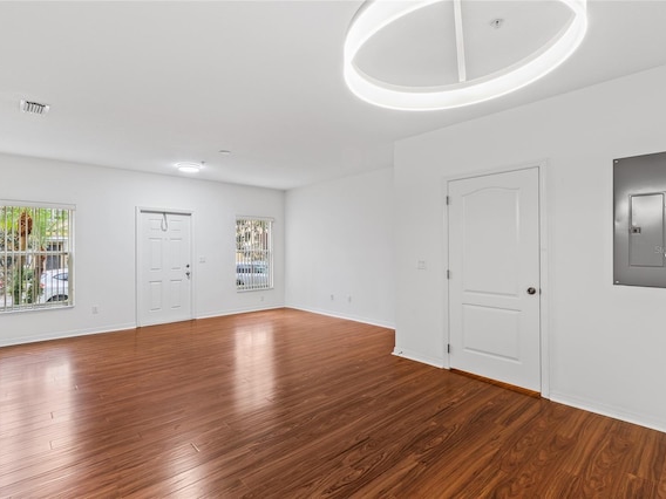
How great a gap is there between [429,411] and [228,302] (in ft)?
17.3

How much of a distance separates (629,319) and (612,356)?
1.09 feet

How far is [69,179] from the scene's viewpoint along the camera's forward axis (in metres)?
5.38

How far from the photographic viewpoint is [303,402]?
312 cm

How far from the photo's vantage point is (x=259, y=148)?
4.79 m

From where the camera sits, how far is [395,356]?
442 cm

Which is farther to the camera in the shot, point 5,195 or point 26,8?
point 5,195

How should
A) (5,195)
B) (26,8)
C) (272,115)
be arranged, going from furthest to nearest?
(5,195) > (272,115) > (26,8)

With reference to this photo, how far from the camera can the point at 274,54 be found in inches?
97.3

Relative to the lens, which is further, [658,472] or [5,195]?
[5,195]

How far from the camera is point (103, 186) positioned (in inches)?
225

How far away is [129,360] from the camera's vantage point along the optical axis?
14.0 ft

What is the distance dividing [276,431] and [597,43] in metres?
3.52

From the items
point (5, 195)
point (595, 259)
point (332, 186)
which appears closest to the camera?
point (595, 259)

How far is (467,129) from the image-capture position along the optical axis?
3.81m

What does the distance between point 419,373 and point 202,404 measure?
2235 millimetres

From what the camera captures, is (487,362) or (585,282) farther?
(487,362)

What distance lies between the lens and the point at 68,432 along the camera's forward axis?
8.37 feet

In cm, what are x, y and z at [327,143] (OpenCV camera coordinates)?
(-8, -139, 462)

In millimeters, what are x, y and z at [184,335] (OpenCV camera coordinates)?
(-2370, 1375, 5522)

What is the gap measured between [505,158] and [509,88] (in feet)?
3.39

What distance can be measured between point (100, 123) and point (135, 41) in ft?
6.24

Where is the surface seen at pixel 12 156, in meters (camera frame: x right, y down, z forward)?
(-4.60, -1.33, 4.88)
